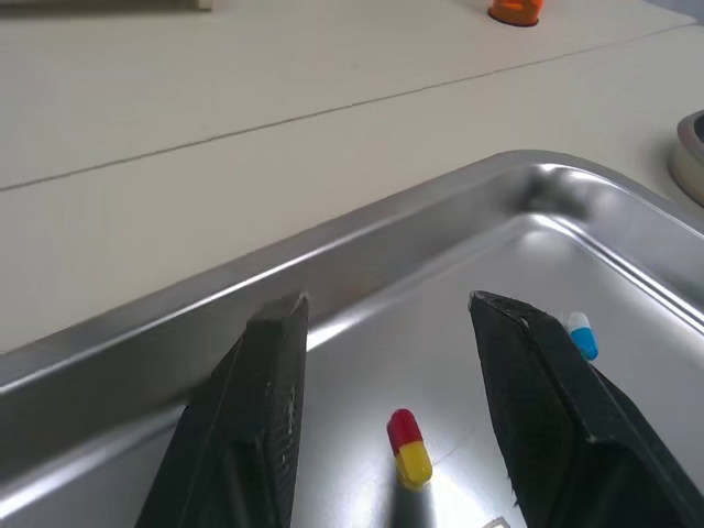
I'd like the distance from the camera to the spot at pixel (452, 188). Roughly is fine. Don't use digits. Answer: seventeen centimetres
What's the depth of the spot at pixel (118, 289) in this frame? Roughly is fine. Don't use digits. Answer: fifteen centimetres
Which is nearer to us in this shot, the spot at pixel (495, 391) or the spot at pixel (448, 475)? Answer: the spot at pixel (495, 391)
Which is farther out, the spot at pixel (604, 336) or the spot at pixel (193, 365)? Answer: the spot at pixel (604, 336)
Compute the depth of the spot at pixel (592, 311) in camera coordinates. Roughly is fine. Don't use digits. Answer: seventeen centimetres
If I drew a straight line from the spot at pixel (193, 365) to the spot at pixel (495, 391), how long would it be? Roughly is fine. Don't use digits. Answer: nine centimetres
